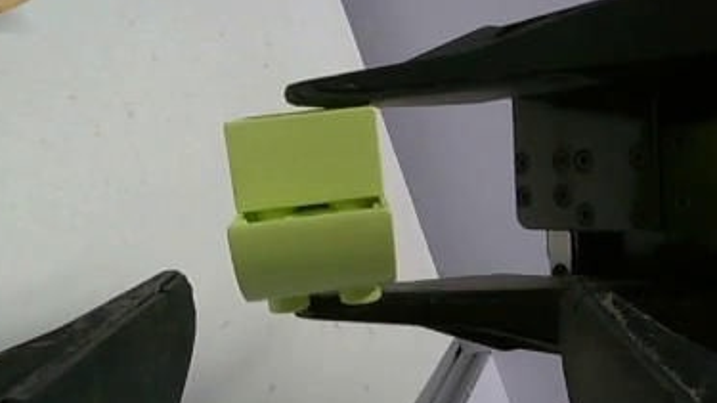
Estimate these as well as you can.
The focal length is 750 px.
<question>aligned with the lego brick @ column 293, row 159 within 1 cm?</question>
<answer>No</answer>
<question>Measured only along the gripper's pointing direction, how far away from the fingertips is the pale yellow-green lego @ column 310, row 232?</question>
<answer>Around 8 mm to go.</answer>
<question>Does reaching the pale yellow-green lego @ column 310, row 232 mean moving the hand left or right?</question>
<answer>The answer is left.</answer>
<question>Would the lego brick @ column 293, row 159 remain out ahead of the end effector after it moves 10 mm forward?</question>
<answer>Yes</answer>
